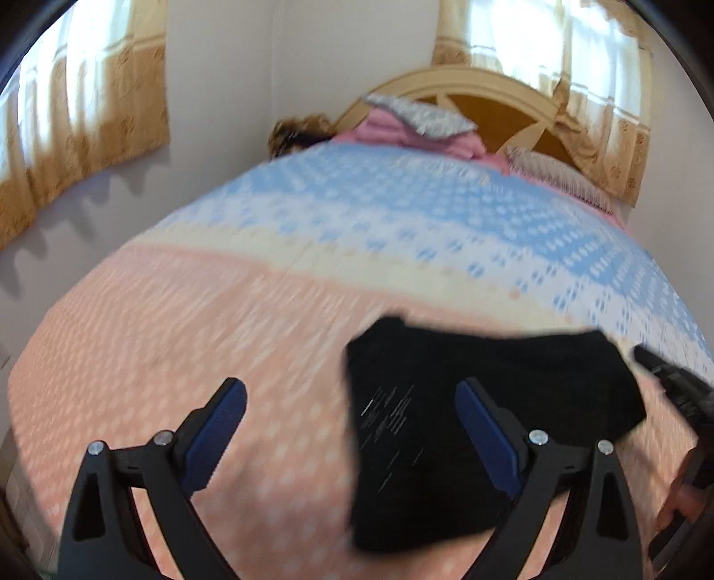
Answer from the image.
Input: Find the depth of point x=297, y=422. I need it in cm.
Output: Maybe 18.4 cm.
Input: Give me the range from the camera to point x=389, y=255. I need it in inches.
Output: The camera is 13.9 in from point x=389, y=255.
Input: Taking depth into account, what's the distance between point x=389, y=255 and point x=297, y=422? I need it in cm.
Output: Roughly 24.3 cm.
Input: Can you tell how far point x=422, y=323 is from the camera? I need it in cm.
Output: I'd estimate 26.6 cm.
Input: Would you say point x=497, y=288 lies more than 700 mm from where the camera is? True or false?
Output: false
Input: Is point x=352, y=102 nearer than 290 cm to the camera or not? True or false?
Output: true
